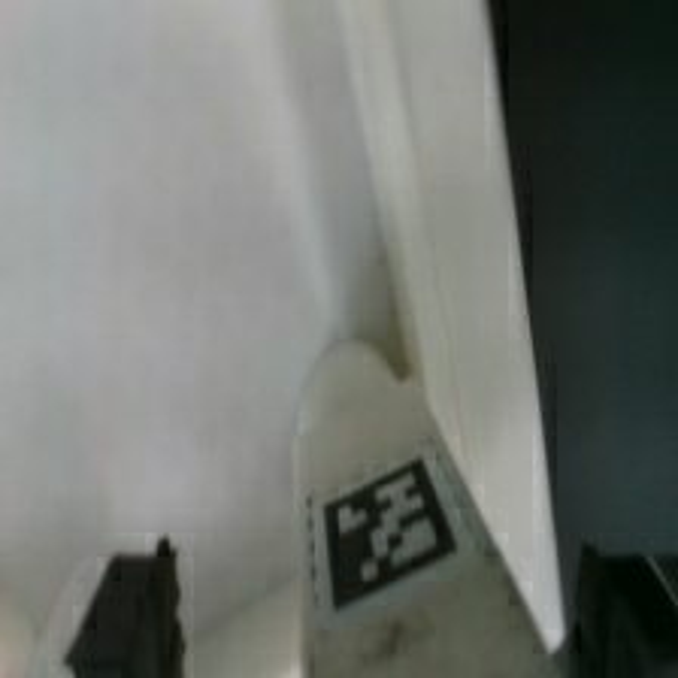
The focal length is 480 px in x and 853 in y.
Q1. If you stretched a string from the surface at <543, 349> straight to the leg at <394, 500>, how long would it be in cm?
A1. Roughly 8.6 centimeters.

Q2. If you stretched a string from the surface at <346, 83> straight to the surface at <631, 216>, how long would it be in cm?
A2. Roughly 9.5 centimeters.

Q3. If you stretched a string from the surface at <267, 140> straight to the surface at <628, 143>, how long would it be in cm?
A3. Roughly 11.1 centimeters.

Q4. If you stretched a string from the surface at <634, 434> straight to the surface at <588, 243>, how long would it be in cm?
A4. Roughly 4.4 centimeters.

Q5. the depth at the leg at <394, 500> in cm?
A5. Close to 9.0 centimeters.

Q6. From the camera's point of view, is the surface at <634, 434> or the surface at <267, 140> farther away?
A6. The surface at <634, 434>, by depth.

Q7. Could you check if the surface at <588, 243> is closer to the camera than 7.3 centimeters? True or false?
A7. False.

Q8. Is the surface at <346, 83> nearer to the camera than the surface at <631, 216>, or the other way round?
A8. the surface at <346, 83>

